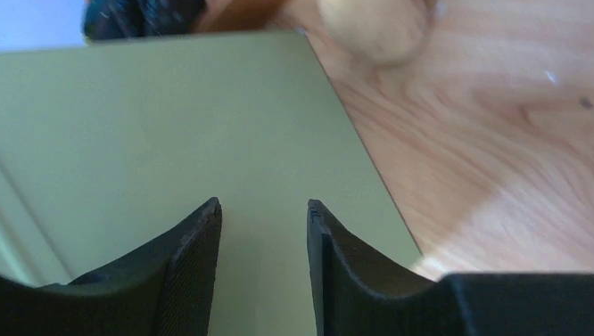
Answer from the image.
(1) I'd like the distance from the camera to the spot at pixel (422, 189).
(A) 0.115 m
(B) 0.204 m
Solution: B
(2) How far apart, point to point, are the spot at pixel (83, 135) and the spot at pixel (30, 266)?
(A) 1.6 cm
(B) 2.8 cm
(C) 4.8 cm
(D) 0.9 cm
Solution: C
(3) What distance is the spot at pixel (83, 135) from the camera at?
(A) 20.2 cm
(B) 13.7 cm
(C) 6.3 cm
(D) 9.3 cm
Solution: B
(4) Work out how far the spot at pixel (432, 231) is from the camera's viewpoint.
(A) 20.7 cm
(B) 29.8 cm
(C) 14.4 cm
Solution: A
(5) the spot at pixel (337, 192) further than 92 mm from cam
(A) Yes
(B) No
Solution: A
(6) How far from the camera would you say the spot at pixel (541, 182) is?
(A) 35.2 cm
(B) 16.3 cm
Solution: B
